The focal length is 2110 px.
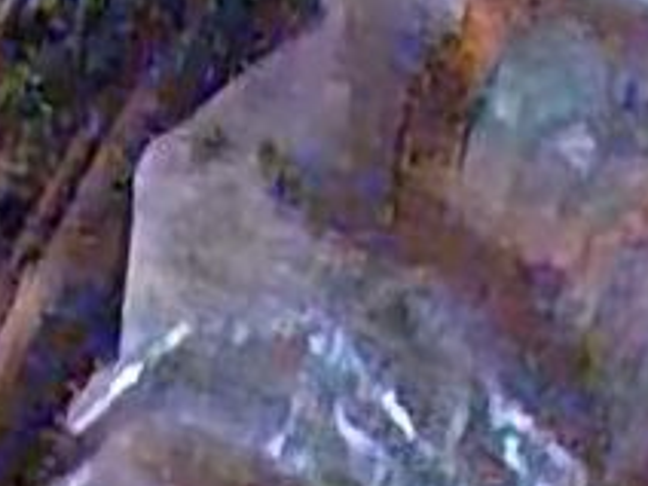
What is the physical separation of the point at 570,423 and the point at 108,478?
16.7 cm

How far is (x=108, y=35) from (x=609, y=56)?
26.7 centimetres

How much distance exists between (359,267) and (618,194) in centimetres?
10.0

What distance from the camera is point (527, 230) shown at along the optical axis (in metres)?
0.806

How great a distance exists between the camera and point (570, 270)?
0.786 meters

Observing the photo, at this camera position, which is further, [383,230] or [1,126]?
[1,126]

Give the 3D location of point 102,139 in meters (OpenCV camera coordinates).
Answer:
(-0.092, -0.043, 0.873)

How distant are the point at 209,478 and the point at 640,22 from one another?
10.36 inches

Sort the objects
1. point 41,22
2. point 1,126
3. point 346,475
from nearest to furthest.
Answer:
point 346,475 → point 1,126 → point 41,22

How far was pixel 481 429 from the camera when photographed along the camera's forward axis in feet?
2.282

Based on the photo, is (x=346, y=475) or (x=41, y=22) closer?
(x=346, y=475)

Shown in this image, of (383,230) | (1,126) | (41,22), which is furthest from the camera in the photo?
(41,22)

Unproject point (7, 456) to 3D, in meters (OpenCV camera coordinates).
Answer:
(-0.114, 0.077, 0.753)

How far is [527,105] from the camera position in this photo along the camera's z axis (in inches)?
33.31

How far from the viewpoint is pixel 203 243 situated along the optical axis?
0.818 metres

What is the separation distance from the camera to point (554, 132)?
32.24 inches

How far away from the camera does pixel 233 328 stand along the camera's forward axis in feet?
2.472

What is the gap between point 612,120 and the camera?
2.710ft

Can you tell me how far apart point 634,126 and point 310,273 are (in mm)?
141

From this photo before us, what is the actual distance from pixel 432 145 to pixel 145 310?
132 mm

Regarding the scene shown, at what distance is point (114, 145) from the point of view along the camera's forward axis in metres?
0.870

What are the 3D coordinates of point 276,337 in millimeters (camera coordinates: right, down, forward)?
(-17, 33, 742)

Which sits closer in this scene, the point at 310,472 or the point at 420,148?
the point at 310,472
